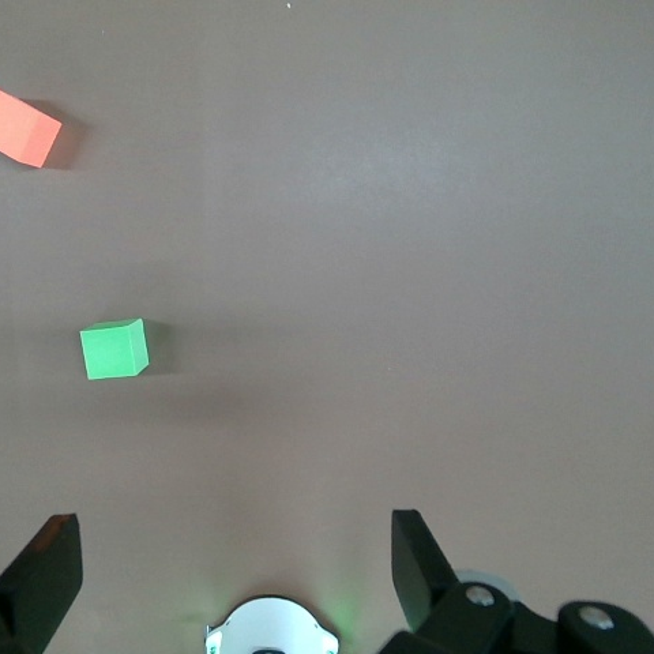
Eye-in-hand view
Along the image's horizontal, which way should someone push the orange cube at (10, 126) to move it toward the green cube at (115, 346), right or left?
right
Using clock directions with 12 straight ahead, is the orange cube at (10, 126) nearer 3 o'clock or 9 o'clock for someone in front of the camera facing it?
3 o'clock
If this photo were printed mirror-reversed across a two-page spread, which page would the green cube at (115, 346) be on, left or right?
right
